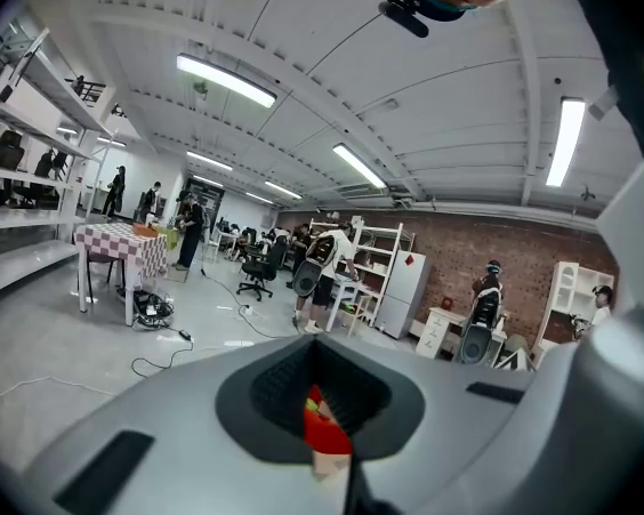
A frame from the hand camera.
The depth of the point at [377, 268] is 3.19 meters.
The depth of the point at [409, 339] is 2.72 meters.
The depth of the point at [257, 286] is 2.80 meters.
The depth of the point at [426, 232] is 3.14 meters.
The depth of the point at [214, 192] is 4.58 meters.
